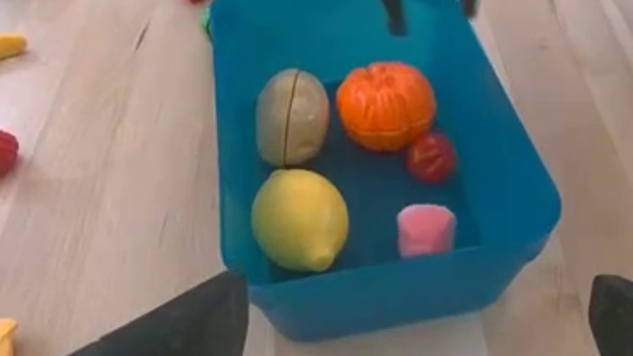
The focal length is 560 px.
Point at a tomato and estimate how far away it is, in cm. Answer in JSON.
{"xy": [431, 156], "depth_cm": 28.5}
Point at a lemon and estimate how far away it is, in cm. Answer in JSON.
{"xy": [299, 207], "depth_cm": 23.9}
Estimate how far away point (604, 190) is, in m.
0.299
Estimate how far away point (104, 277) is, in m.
0.268
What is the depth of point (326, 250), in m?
0.238
